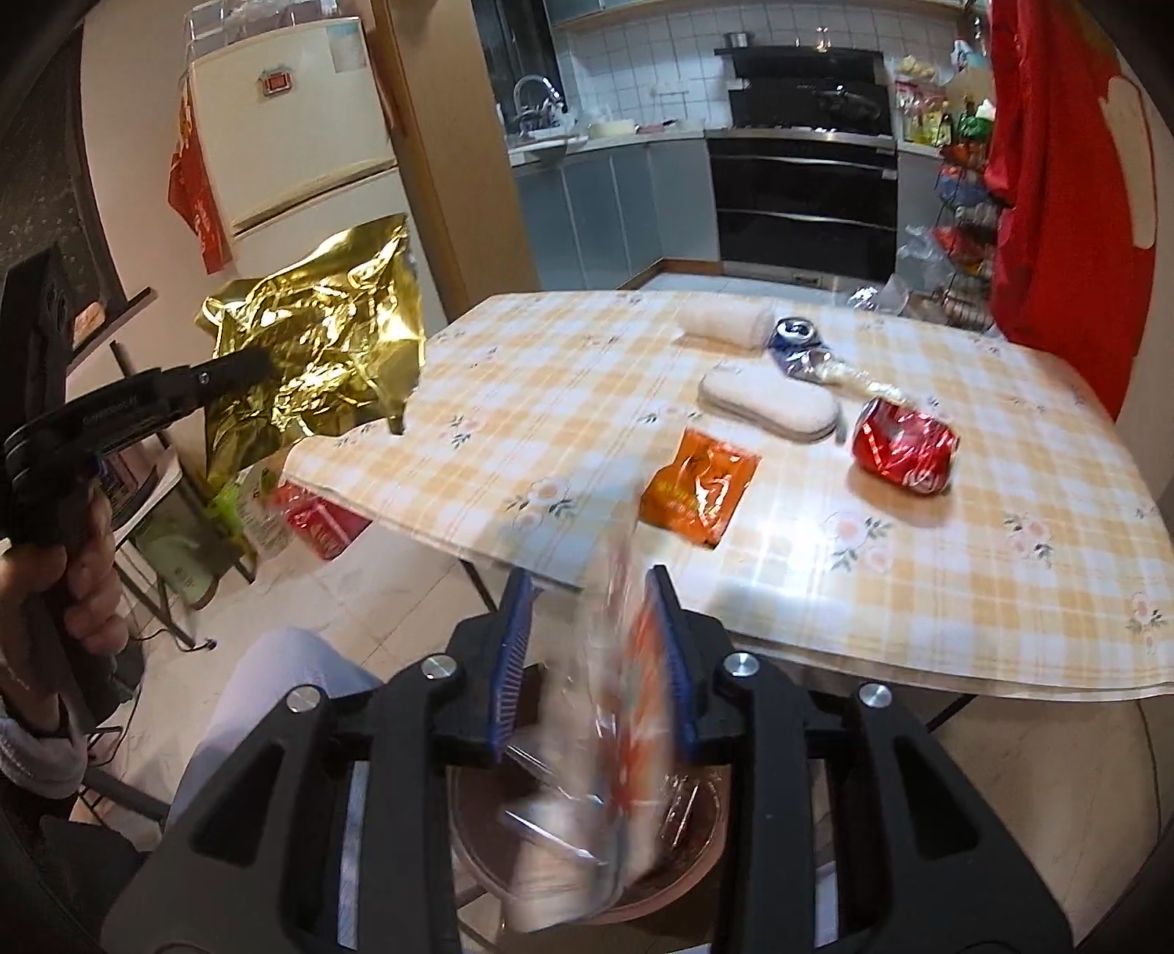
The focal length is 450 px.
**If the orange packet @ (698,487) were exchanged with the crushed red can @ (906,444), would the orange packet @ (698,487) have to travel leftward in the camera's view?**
no

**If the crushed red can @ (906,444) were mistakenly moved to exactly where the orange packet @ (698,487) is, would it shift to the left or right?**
left

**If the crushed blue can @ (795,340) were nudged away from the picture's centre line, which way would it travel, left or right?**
right

